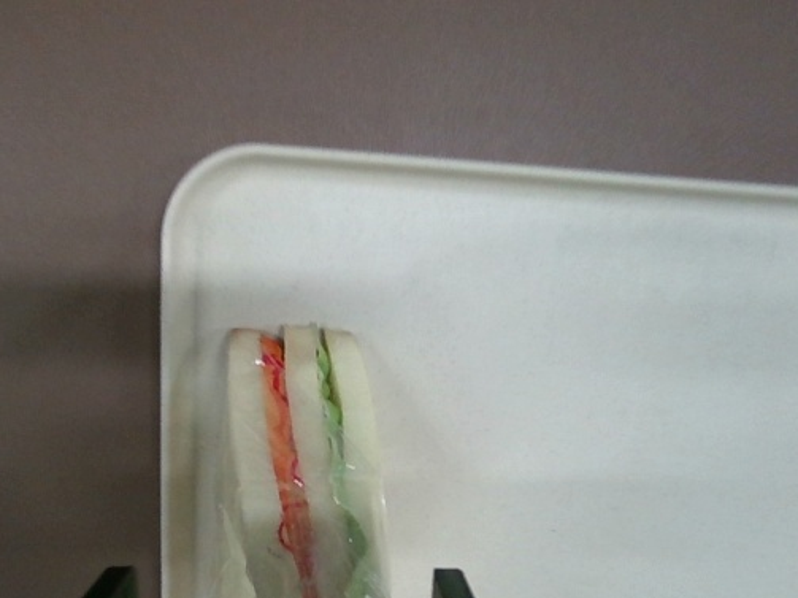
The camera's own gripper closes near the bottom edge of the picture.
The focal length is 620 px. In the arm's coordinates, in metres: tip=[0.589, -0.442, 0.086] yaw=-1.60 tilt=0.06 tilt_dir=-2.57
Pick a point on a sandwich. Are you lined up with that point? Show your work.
Sandwich: pixel (306, 538)
Where the gripper would land: (290, 552)
Error right in the picture ≈ 0.005 m
Error up in the picture ≈ 0.003 m
Picture right, in the arm's axes = (cos(yaw), sin(yaw)) = (cos(-1.60), sin(-1.60)) = (-0.029, -1.000)
Picture up, in the arm's axes = (-sin(yaw), cos(yaw)) = (1.000, -0.029)
Move = error right * picture right + error up * picture up = 0.005 * (-0.029, -1.000) + 0.003 * (1.000, -0.029) = (0.003, -0.005) m
Target = tip + move = (0.589, -0.442) + (0.003, -0.005) = (0.592, -0.447) m
Distance to move = sqrt(0.003^2 + (-0.005)^2) = 0.006 m
Lined up (within 0.02 m)? 0.006 < 0.02, so yes
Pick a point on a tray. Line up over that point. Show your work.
Tray: pixel (584, 397)
Where the gripper would land: (290, 552)
Error right in the picture ≈ 0.119 m
Error up in the picture ≈ 0.027 m
Picture right, in the arm's axes = (cos(yaw), sin(yaw)) = (cos(-1.60), sin(-1.60)) = (-0.029, -1.000)
Picture up, in the arm's axes = (-sin(yaw), cos(yaw)) = (1.000, -0.029)
Move = error right * picture right + error up * picture up = 0.119 * (-0.029, -1.000) + 0.027 * (1.000, -0.029) = (0.024, -0.120) m
Target = tip + move = (0.589, -0.442) + (0.024, -0.120) = (0.613, -0.562) m
Distance to move = sqrt(0.024^2 + (-0.120)^2) = 0.122 m
Lined up to begin with (within 0.02 m)? 0.122 >= 0.02, so no
